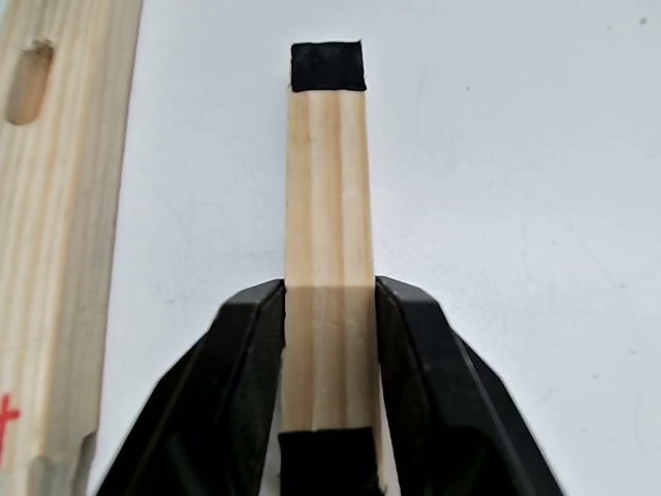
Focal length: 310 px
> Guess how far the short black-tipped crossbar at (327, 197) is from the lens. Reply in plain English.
That's 9.9 cm.
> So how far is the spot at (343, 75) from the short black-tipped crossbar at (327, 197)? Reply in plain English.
That's roughly 4.5 cm.
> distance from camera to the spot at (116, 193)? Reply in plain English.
Roughly 11.7 cm.
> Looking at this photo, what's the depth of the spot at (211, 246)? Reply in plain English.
Roughly 11.4 cm from the viewpoint.
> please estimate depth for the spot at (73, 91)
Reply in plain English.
It's about 10.7 cm away.
